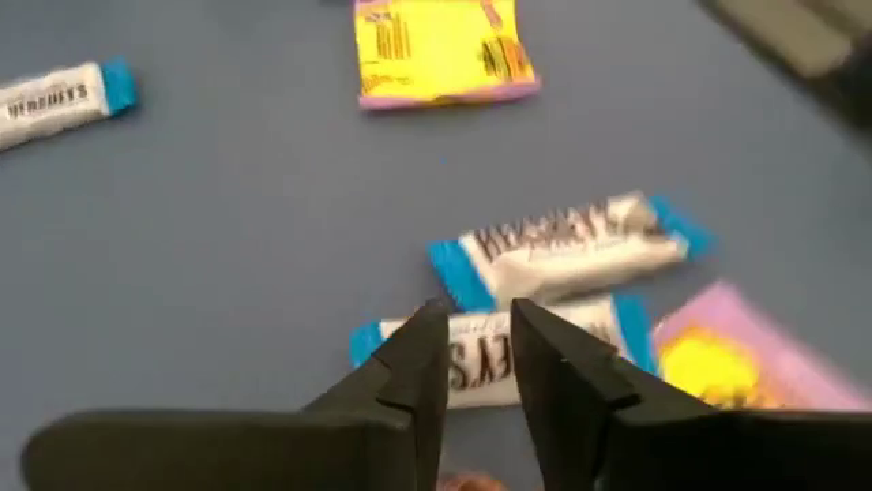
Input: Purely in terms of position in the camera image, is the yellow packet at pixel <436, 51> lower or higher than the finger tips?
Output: higher
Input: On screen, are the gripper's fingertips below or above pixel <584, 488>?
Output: above
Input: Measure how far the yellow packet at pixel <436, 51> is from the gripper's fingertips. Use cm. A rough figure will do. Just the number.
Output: 14
